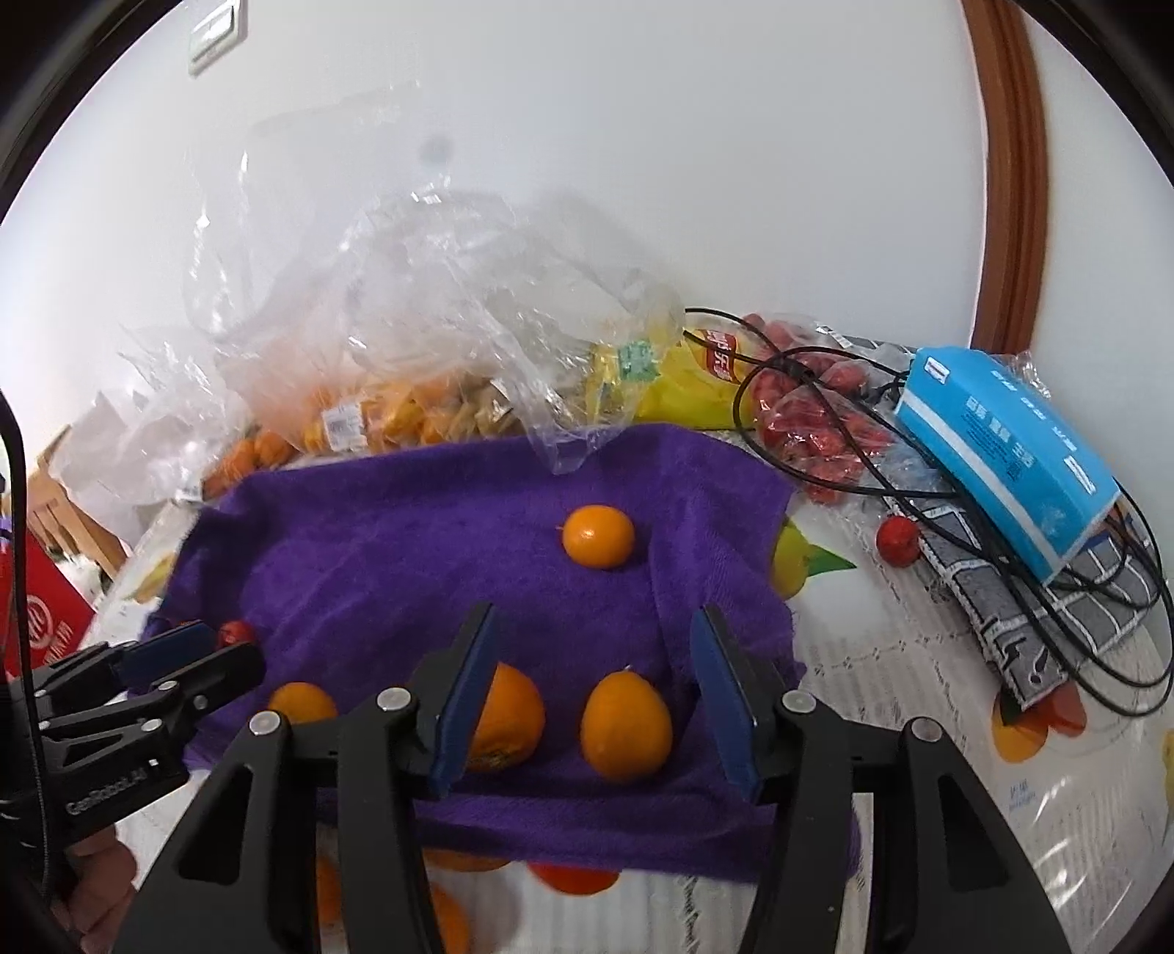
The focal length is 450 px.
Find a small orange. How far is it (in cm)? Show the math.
Pixel: (599, 535)
Endpoints: (560, 537), (635, 537)
Size in pixels = 635 - 560 = 75 px
Physical size ~ 3.7 cm
Distance from the camera = focal length * physical size / size in pixels = 450 * 3.7 / 75 = 22.2 cm
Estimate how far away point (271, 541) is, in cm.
27.0
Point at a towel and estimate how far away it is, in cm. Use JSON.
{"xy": [412, 543], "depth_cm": 25.6}
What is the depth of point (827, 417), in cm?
25.1
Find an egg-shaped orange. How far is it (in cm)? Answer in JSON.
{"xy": [626, 726], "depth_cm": 13.6}
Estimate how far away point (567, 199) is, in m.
0.321
